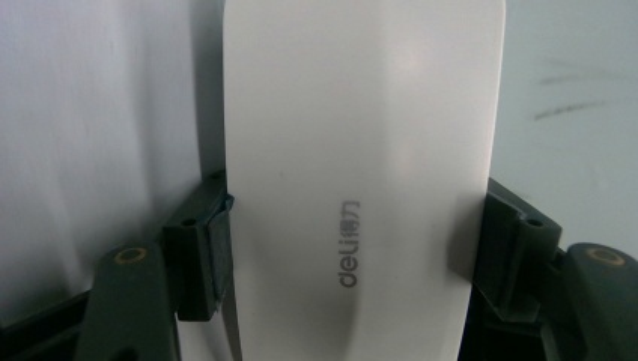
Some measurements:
Question: how far away is point [348, 200] from the camera in this shot
Answer in millimetres. Reply in plain English.
Answer: About 84 mm.

Question: Give an estimate of the distance between point [501, 193] and point [483, 206]. Answer in millimetres. Reply in plain English.
Answer: Best guess: 6 mm.

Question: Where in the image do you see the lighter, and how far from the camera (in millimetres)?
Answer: This photo doesn't show any lighter.

Question: Does the photo show a white eraser? Return a boolean.
Answer: true

